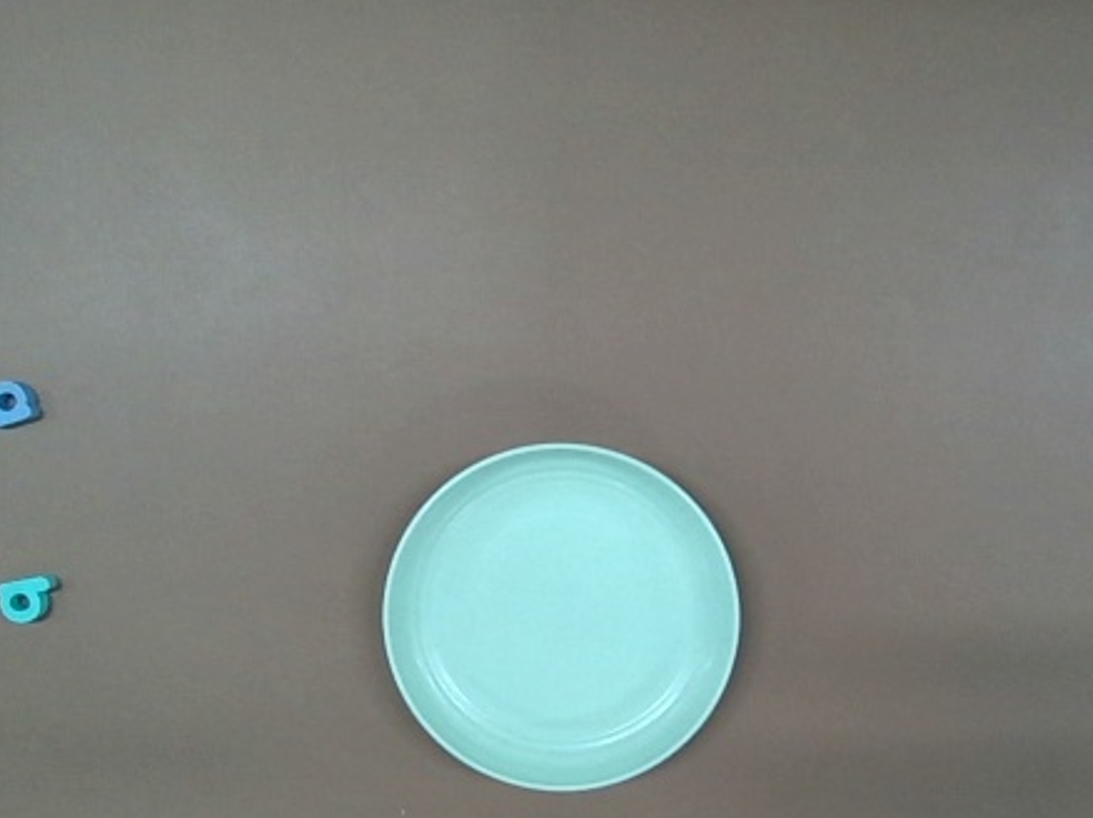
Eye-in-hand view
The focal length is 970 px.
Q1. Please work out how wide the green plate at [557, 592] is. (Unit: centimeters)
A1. 19.8

